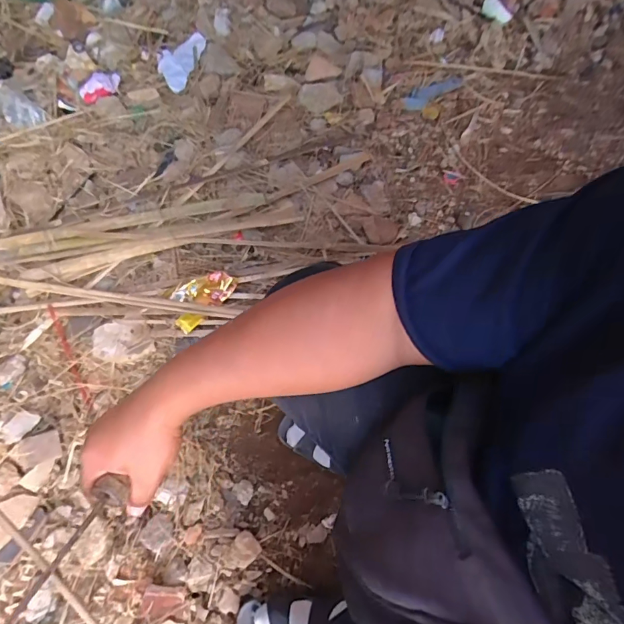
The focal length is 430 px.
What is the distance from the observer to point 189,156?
99.2cm

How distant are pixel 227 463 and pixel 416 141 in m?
0.840

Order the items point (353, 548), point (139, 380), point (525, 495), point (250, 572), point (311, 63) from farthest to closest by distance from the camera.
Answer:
1. point (311, 63)
2. point (139, 380)
3. point (250, 572)
4. point (353, 548)
5. point (525, 495)

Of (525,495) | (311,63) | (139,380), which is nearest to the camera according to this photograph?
(525,495)

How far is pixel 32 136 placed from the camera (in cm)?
101.1

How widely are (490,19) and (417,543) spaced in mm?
1296

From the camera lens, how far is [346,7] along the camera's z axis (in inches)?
46.18

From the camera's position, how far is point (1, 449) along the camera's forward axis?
723 millimetres

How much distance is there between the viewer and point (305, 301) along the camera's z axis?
36.1 cm

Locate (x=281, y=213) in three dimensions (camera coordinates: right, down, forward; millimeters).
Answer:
(-67, -217, 940)

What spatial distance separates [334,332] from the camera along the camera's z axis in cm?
35.3

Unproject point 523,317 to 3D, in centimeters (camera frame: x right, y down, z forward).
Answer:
(14.4, 0.3, 29.2)

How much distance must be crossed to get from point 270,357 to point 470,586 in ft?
0.690

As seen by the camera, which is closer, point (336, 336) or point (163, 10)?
point (336, 336)

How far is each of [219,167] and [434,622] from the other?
921 millimetres

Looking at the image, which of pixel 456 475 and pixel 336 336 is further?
pixel 336 336

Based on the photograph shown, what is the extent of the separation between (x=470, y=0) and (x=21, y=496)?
1.536 meters

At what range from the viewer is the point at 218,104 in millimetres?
1071

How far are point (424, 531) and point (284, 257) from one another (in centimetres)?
68.5

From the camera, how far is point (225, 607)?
68.4 cm

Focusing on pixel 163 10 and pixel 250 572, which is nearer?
pixel 250 572

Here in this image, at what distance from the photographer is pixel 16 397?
767 mm

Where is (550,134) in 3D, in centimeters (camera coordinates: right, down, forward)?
(58.6, -43.8, 105.5)
